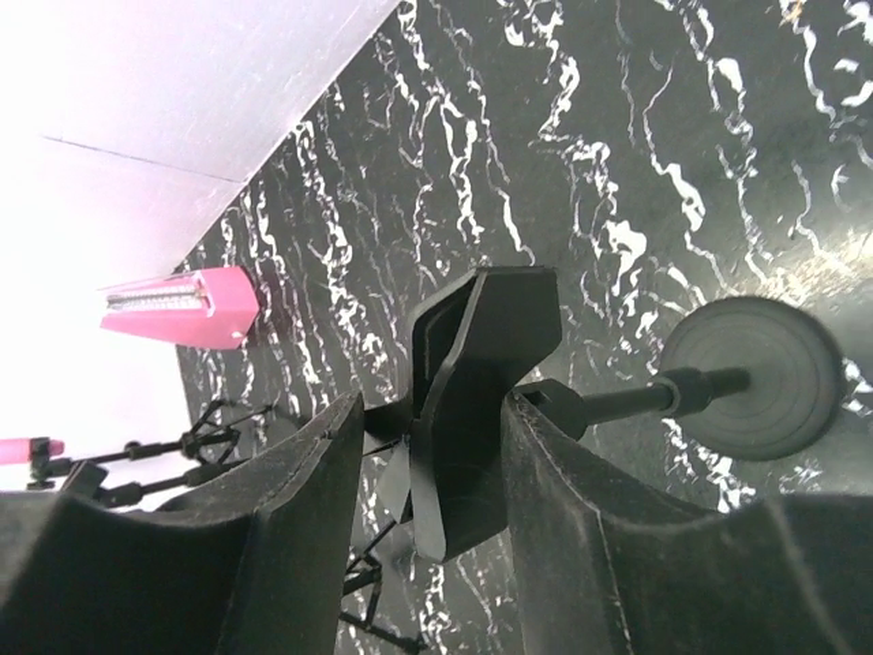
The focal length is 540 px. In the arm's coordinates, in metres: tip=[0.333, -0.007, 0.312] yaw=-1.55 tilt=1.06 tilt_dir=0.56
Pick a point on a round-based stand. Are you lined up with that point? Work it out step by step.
Round-based stand: at (765, 337)
Going straight down, the gripper lands at: (431, 404)
Offset right in the picture: about 0.025 m
Offset up in the picture: about 0.014 m
Picture right, in the arm's axes = (cos(yaw), sin(yaw)) = (cos(-1.55), sin(-1.55)) = (0.021, -1.000)
Picture up, in the arm's axes = (-sin(yaw), cos(yaw)) = (1.000, 0.021)
Move = offset right * picture right + offset up * picture up = 0.025 * (0.021, -1.000) + 0.014 * (1.000, 0.021) = (0.015, -0.025) m
Target = tip + move = (0.333, -0.007) + (0.015, -0.025) = (0.348, -0.032) m
Distance to move = sqrt(0.015^2 + (-0.025)^2) = 0.029 m
Lined up (within 0.02 m)? 0.029 >= 0.02, so no
